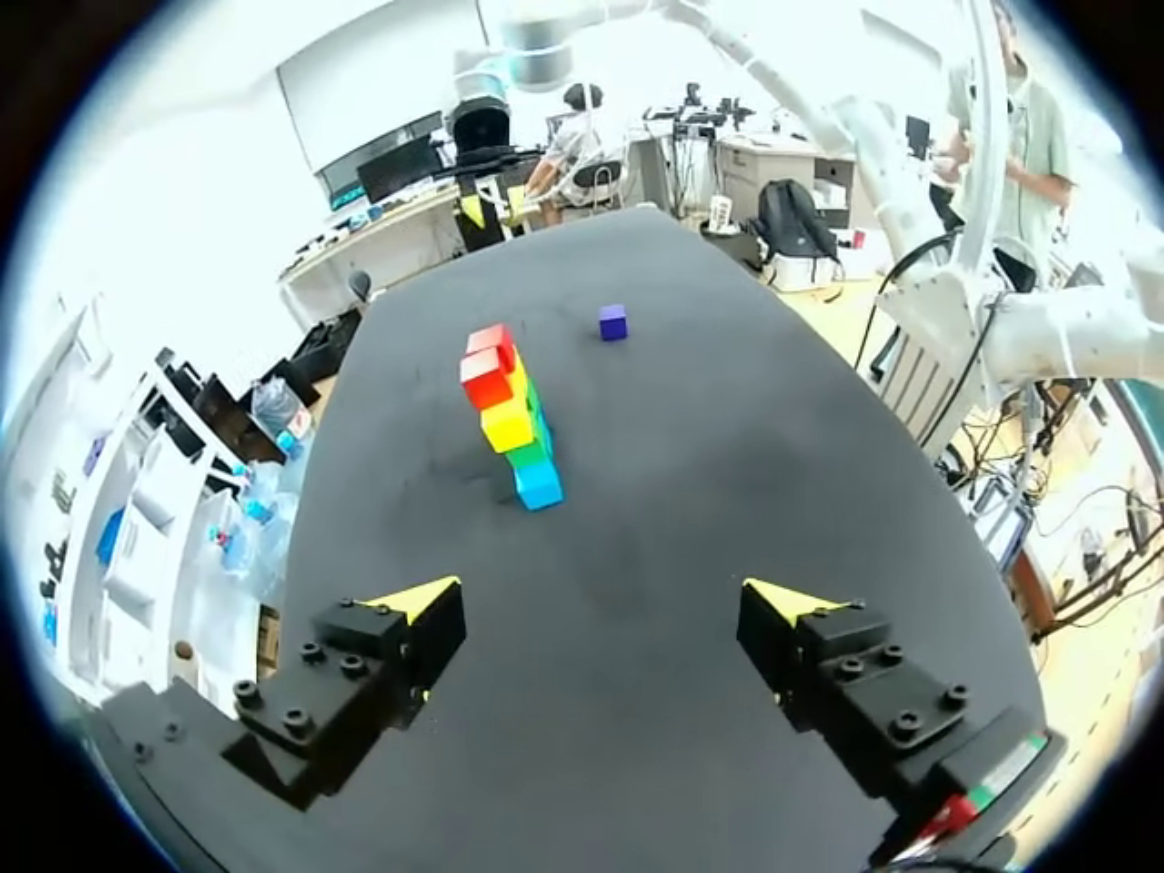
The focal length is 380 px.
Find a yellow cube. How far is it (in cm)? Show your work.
Location: (506, 422)
Edge pixels: (485, 432), (530, 416)
Apparent size = √((530 − 485)² + (432 − 416)²) = 48 px
Actual size ≈ 3.4 cm
Depth = focal length × actual size ÷ apparent size = 380 × 3.4 ÷ 48 = 26.9 cm
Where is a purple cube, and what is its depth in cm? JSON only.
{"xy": [612, 317], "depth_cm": 42.4}
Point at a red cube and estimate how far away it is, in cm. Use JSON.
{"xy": [482, 371], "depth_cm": 25.5}
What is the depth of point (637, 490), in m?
0.314
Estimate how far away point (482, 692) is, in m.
0.227
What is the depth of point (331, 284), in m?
2.546
